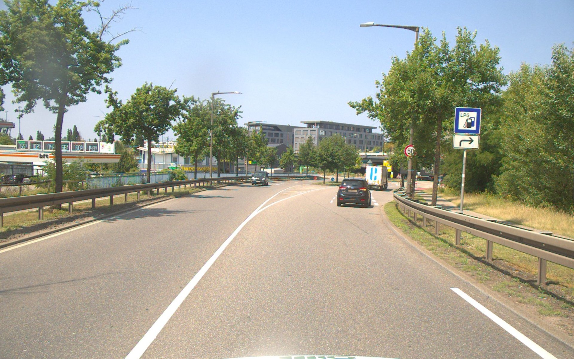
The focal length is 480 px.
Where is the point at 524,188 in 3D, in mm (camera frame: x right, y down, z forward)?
(12678, 597, 26289)

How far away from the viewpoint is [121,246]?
1011cm

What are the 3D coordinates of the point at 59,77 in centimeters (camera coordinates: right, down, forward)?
(-705, -286, 1465)

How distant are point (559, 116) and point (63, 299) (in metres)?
17.7

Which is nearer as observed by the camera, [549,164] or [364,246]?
[364,246]

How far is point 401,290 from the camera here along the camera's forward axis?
6.68 metres

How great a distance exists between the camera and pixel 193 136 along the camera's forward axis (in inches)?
1590

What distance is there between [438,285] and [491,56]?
9.54m

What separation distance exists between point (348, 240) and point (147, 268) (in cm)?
568

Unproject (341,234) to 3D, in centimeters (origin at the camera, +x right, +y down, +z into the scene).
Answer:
(134, 150, 1304)

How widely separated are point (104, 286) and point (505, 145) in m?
25.7

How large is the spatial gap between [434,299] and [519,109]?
2081 centimetres

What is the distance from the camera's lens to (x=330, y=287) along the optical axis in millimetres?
6679

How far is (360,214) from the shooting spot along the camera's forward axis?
21.4 meters

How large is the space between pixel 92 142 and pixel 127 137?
26417 mm

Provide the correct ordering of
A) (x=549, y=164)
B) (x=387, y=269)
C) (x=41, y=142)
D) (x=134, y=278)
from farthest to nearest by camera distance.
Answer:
1. (x=41, y=142)
2. (x=549, y=164)
3. (x=387, y=269)
4. (x=134, y=278)

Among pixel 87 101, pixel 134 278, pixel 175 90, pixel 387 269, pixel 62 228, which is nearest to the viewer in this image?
pixel 134 278

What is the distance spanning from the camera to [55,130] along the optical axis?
15383 millimetres

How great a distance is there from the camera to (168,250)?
979 centimetres

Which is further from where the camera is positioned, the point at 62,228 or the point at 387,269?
the point at 62,228

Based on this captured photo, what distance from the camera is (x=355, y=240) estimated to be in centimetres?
1215

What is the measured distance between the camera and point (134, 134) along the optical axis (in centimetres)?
2565

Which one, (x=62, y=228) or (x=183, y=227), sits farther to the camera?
(x=183, y=227)
